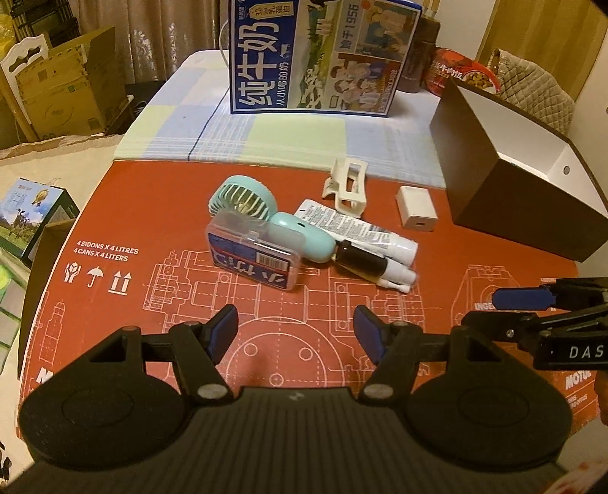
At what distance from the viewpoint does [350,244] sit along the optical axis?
0.861ft

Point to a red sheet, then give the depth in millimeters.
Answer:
[125,212], 300 millimeters

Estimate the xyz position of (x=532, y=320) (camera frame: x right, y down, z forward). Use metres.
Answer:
(0.135, 0.046, 0.116)

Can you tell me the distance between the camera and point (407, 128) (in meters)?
0.46

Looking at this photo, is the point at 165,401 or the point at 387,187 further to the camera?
the point at 387,187

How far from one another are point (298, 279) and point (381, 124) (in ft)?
1.09

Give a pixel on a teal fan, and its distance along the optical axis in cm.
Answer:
[242, 197], 25.2 cm

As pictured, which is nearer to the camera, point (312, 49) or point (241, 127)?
point (312, 49)

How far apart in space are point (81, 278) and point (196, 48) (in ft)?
4.98

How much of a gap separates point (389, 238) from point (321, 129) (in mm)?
229

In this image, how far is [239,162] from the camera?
36.2 cm

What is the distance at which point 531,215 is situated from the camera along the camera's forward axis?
285 millimetres

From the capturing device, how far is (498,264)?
30.9 cm

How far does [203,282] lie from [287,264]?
91 millimetres

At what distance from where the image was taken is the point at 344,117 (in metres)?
0.45

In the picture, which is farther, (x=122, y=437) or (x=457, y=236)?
(x=457, y=236)

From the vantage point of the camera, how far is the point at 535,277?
0.987 feet

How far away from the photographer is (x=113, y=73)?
836 millimetres

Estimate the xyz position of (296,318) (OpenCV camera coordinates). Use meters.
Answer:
(0.000, 0.070, 0.252)
